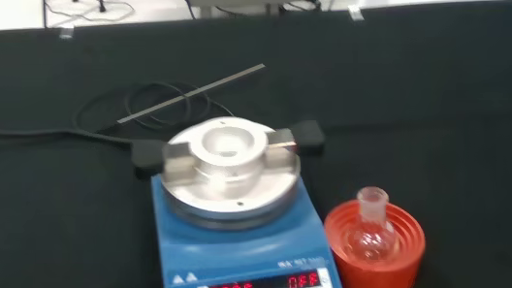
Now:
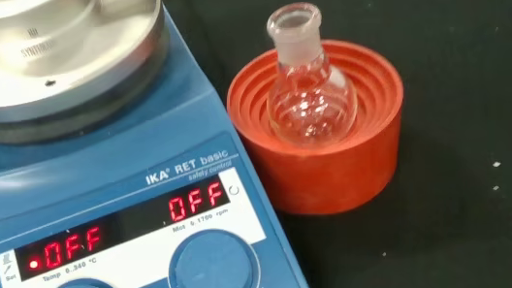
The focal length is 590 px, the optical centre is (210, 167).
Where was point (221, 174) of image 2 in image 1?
[318, 269]
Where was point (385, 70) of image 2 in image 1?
[417, 229]
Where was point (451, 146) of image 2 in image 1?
[448, 279]
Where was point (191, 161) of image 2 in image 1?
[303, 259]
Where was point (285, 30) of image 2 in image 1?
[368, 201]
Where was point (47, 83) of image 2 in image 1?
[238, 203]
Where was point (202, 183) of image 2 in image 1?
[307, 272]
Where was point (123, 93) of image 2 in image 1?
[271, 213]
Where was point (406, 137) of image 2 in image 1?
[423, 267]
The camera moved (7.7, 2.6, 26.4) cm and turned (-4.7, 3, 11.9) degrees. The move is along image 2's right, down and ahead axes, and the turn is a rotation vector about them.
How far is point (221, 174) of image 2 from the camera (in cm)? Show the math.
In image 1: (318, 269)
Lens distortion: small
Without the rotation = (318, 269) rotated by (4.7, -3, -11.9) degrees = (299, 199)
Disparity in x = 299 - 221 = 78 px
Pixels from centre = 299 - 210 = 89 px
Depth = (focal length × move right - pixels from centre × move ahead) / disparity = (590 × 7.7 - 89 × 26.4) / 78 = (4543 - 2349.6) / 78 = 2193.4 / 78 = 28.1 cm
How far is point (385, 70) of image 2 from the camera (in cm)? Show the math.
In image 1: (417, 229)
Lens distortion: small
Without the rotation = (417, 229) rotated by (4.7, -3, -11.9) degrees = (386, 140)
Disparity in y = 140 - 70 = 70 px
Pixels from centre = 140 - 167 = -27 px
Depth = (focal length × move down - pixels from centre × move ahead) / disparity = (590 × 2.6 - (-27) × 26.4) / 70 = (1534 - (-712.8)) / 70 = 2246.8 / 70 = 32.1 cm
